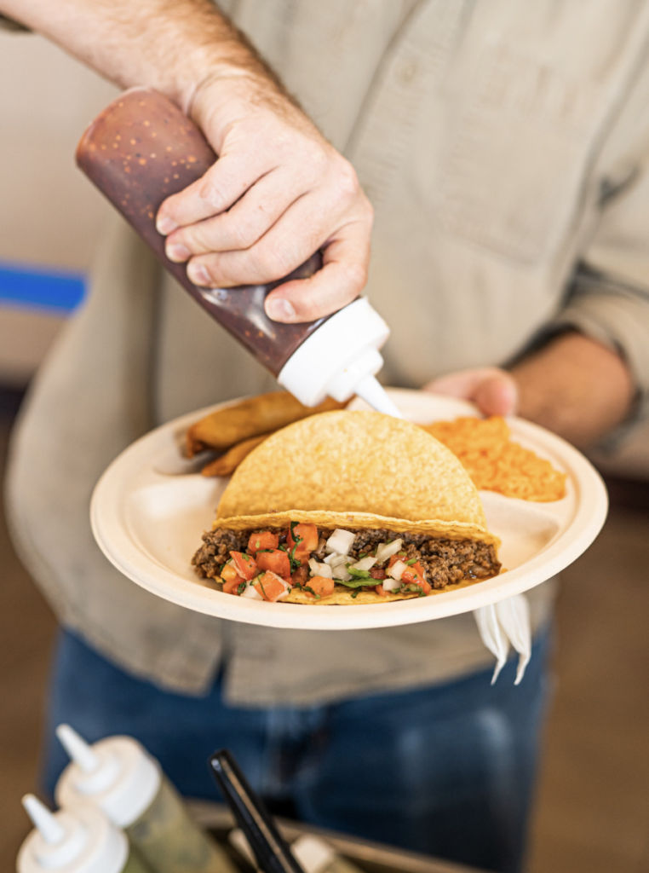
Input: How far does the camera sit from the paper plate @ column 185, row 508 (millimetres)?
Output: 661
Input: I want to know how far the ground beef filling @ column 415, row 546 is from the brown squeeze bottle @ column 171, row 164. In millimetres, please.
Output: 224
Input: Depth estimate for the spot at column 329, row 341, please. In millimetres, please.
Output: 573
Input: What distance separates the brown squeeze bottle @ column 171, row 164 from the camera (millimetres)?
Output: 564
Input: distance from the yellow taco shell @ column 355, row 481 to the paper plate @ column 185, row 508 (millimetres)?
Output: 107
